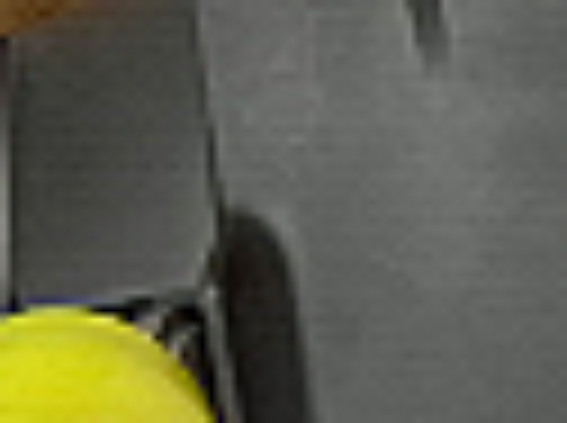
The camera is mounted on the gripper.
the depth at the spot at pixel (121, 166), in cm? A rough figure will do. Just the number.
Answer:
56
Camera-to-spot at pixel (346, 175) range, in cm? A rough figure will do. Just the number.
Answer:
47
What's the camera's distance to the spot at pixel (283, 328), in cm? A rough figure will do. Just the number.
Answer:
46
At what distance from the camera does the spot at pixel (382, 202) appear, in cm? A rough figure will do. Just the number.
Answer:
46
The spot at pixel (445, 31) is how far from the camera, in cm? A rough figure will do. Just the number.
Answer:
47
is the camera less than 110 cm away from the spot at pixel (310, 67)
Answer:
yep
